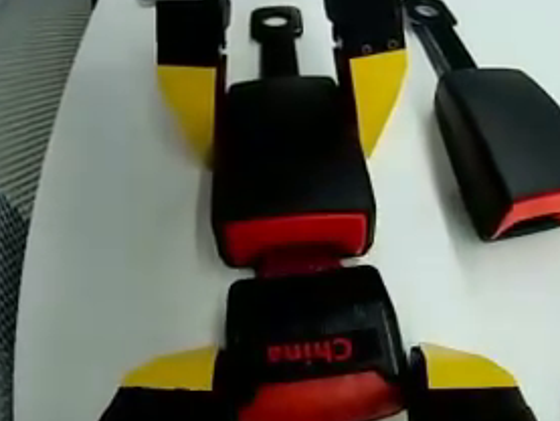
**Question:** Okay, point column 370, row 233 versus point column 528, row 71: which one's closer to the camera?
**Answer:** Looks like point column 370, row 233.

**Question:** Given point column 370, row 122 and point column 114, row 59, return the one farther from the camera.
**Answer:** I'd go with point column 114, row 59.

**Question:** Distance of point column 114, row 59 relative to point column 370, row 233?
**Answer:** That's roughly 18 centimeters.

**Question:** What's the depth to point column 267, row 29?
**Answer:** It's roughly 22 centimeters from the lens.

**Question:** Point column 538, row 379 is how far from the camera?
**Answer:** I'd say 13 centimeters.

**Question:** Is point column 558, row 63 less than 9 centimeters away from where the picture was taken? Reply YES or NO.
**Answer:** NO

